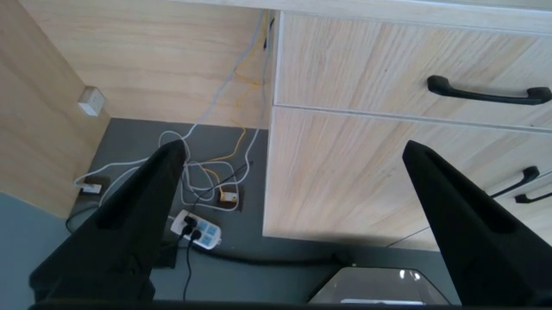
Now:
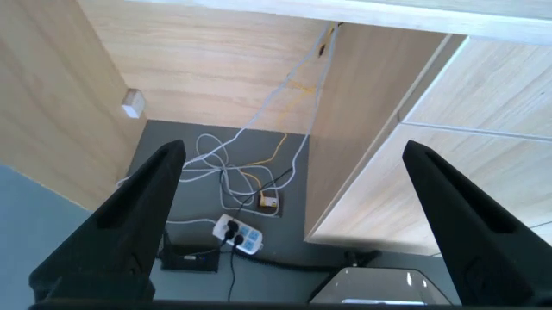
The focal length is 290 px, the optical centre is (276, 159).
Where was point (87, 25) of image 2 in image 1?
[31, 22]
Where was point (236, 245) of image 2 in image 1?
[193, 240]
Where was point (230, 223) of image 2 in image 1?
[187, 218]
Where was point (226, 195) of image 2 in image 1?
[186, 191]
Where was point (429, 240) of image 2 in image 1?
[376, 231]
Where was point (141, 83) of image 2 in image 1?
[98, 80]
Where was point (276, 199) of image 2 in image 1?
[236, 194]
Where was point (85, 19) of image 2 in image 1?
[29, 15]
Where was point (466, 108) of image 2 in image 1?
[325, 88]
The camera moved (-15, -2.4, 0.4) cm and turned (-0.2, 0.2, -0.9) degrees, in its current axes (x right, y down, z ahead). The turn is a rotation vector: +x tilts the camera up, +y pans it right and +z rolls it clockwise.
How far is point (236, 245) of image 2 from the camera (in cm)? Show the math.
Match in image 1: (193, 240)
Lens distortion: small
With the camera's turn undone = (193, 240) rotated by (0.2, -0.2, 0.9) degrees = (191, 238)
Shift in x = 191 - 236 = -45 px
Pixels from centre = 191 - 276 = -85 px
Depth = (focal length * move right - pixels from centre * move ahead) / shift = (290 * (-15) - (-85) * 0.4) / (-45) = (-4350 - (-34)) / (-45) = -4316 / (-45) = 95.9 cm
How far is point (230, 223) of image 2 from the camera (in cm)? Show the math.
Match in image 1: (187, 218)
Lens distortion: small
With the camera's turn undone = (187, 218) rotated by (0.2, -0.2, 0.9) degrees = (185, 216)
Shift in x = 185 - 230 = -45 px
Pixels from centre = 185 - 276 = -91 px
Depth = (focal length * move right - pixels from centre * move ahead) / shift = (290 * (-15) - (-91) * 0.4) / (-45) = (-4350 - (-36.4)) / (-45) = -4313.6 / (-45) = 95.9 cm
